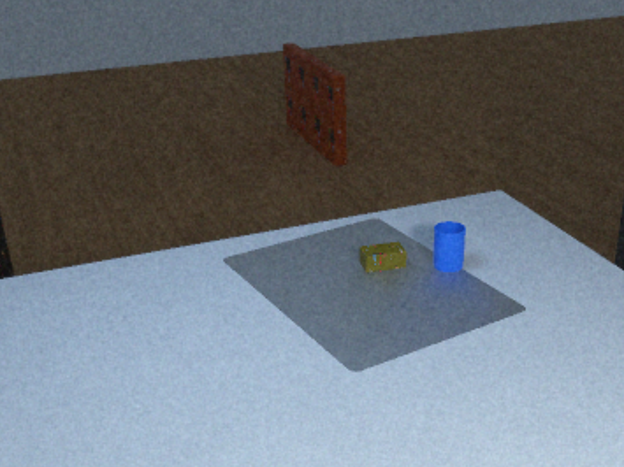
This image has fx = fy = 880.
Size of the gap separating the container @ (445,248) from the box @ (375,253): 3 cm
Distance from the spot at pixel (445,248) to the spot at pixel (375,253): 9 cm
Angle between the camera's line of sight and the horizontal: 24 deg
